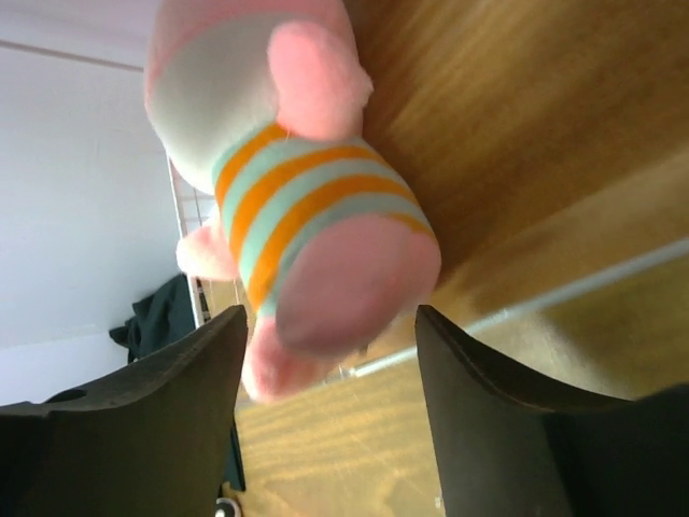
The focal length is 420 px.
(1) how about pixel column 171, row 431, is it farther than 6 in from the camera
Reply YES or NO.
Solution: NO
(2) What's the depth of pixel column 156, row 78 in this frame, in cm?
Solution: 16 cm
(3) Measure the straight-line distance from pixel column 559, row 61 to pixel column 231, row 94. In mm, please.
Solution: 105 mm
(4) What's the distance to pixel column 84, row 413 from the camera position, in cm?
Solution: 6 cm
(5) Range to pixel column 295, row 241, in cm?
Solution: 13 cm
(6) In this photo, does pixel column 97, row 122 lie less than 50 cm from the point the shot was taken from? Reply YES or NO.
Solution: YES
